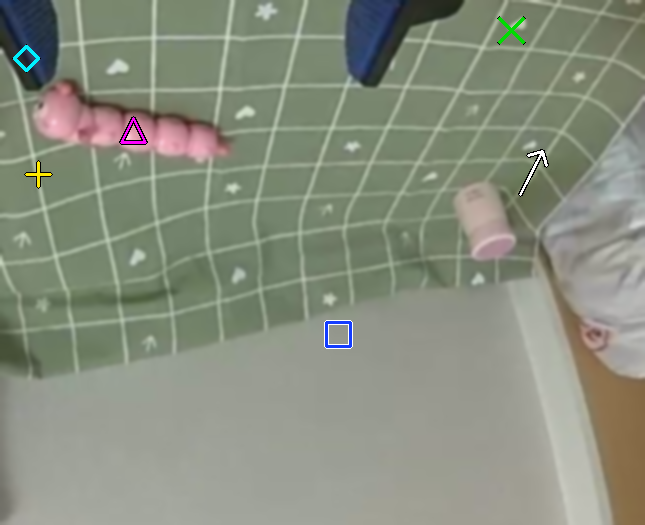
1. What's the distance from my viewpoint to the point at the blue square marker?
24.9 in
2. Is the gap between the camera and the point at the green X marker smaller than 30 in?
yes
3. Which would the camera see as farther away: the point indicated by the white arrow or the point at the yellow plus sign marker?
the point indicated by the white arrow
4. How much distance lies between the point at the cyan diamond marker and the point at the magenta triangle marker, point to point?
12.6 in
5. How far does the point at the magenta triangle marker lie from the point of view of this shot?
15.8 in
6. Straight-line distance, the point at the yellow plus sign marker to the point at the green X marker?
14.7 in
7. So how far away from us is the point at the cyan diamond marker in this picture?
3.8 in
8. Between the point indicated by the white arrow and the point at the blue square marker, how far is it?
11.0 in
